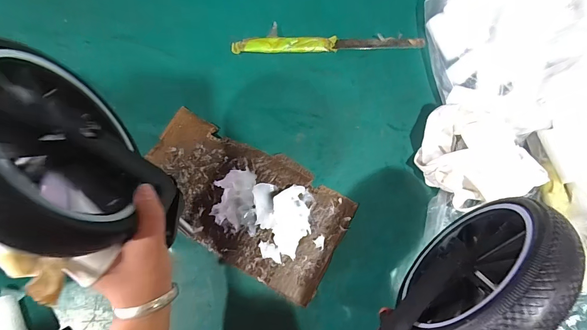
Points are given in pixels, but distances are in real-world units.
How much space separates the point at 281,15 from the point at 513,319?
0.496 m

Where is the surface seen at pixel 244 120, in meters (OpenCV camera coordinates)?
(-0.073, -0.067, 0.467)

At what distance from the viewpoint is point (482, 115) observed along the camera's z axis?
409 mm

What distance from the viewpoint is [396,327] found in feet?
0.892

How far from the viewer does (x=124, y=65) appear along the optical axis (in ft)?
1.569

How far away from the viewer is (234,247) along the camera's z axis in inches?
16.85

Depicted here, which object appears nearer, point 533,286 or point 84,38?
point 533,286

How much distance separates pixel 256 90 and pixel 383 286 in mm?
332

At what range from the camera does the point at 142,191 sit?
27.7 centimetres

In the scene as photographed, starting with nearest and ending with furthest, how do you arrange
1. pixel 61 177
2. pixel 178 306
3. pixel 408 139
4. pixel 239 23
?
pixel 61 177 → pixel 178 306 → pixel 408 139 → pixel 239 23

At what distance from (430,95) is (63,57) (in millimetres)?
573

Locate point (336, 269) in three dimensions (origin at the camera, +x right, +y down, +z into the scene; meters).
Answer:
(0.057, 0.140, 0.421)

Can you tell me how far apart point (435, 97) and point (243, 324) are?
42.4 cm

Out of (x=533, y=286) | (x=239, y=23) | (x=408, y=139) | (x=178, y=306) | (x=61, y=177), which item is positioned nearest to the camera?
(x=533, y=286)

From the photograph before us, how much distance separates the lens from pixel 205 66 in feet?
1.595

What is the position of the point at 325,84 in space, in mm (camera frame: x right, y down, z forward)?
(49, -123, 481)

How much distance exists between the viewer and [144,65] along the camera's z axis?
0.480 meters

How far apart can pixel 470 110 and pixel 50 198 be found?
464 millimetres

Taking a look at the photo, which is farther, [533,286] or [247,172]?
[247,172]

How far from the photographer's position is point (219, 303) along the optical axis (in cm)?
41.8

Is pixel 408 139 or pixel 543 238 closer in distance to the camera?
pixel 543 238

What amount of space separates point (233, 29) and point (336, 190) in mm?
306

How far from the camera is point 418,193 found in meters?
0.446
